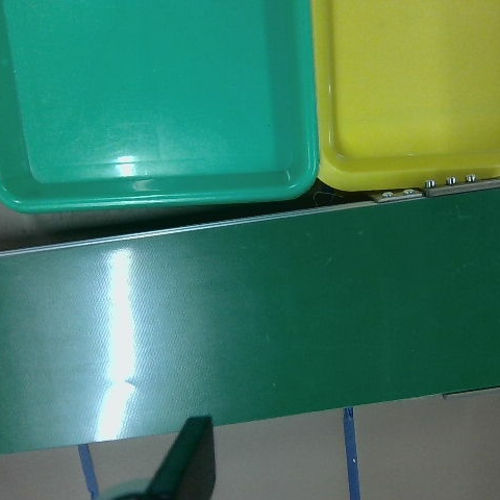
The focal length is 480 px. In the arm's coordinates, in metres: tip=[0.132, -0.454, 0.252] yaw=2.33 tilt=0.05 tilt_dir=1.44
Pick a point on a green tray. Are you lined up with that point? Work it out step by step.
Green tray: at (133, 101)
Where the gripper would land: (330, 291)
Offset right in the image ≈ -0.147 m
Offset up in the image ≈ 0.144 m
Image right, in the arm's axes = (cos(yaw), sin(yaw)) = (cos(2.33), sin(2.33)) = (-0.688, 0.725)
Image up, in the arm's axes = (-sin(yaw), cos(yaw)) = (-0.725, -0.688)
Move = offset right · image right + offset up · image up = -0.147 · (-0.688, 0.725) + 0.144 · (-0.725, -0.688) = (-0.003, -0.206) m
Target = tip + move = (0.132, -0.454) + (-0.003, -0.206) = (0.129, -0.660) m
Length of the move = √((-0.003)² + (-0.206)²) = 0.206 m
Lined up (within 0.02 m)? 0.206 ≥ 0.02, so no
